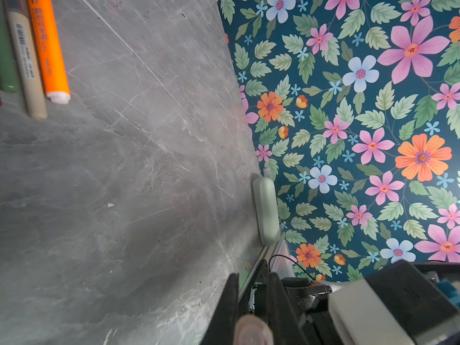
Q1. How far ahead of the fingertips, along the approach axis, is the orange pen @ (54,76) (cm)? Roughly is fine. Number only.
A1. 13

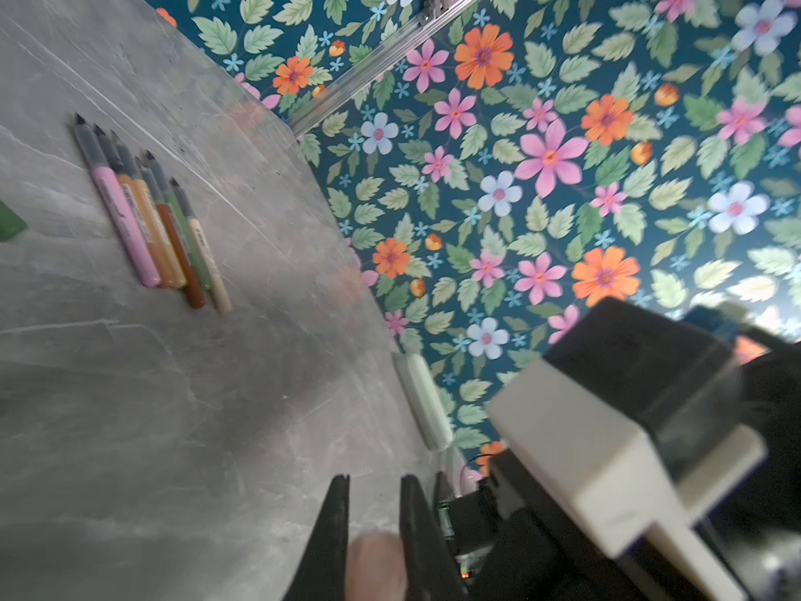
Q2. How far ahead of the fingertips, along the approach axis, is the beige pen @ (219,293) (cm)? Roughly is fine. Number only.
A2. 19

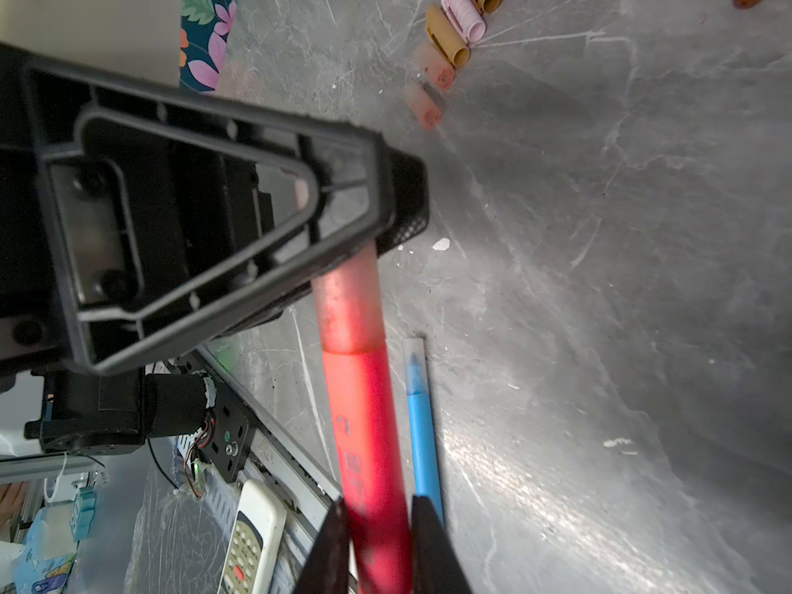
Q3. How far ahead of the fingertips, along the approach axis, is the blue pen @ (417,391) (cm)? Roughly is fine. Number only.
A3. 13

